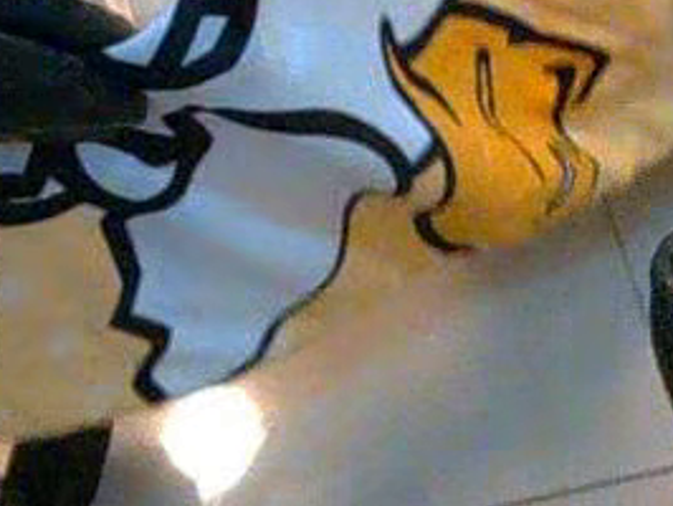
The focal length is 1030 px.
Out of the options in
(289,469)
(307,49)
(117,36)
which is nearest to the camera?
(117,36)

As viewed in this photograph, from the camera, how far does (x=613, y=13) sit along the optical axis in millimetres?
356

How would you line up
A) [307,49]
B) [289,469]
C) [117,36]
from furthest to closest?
[289,469]
[307,49]
[117,36]

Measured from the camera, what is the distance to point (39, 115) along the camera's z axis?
0.589ft

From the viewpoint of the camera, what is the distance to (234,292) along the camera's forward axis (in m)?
0.274

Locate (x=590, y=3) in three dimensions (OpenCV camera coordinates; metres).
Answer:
(0.085, -0.084, 0.350)

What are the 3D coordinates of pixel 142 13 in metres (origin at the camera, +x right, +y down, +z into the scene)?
(-0.038, -0.047, 0.197)

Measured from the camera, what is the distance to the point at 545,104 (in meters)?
0.377

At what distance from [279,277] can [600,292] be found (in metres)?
0.493

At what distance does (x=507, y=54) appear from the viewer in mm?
353

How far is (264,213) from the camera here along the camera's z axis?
0.851 ft

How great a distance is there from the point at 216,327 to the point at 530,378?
18.77 inches

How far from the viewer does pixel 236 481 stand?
72.9 centimetres

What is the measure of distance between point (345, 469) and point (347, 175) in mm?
493

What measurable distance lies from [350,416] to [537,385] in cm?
12.8

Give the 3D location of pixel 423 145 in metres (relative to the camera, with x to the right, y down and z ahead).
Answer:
(0.023, -0.028, 0.275)

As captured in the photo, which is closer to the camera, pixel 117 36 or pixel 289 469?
pixel 117 36

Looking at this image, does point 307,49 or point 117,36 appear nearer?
point 117,36

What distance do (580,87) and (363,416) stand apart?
39.1 cm

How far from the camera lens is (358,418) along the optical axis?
0.728 m

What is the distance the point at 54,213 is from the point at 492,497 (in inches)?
21.14

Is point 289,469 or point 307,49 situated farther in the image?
point 289,469

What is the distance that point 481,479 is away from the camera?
28.19 inches
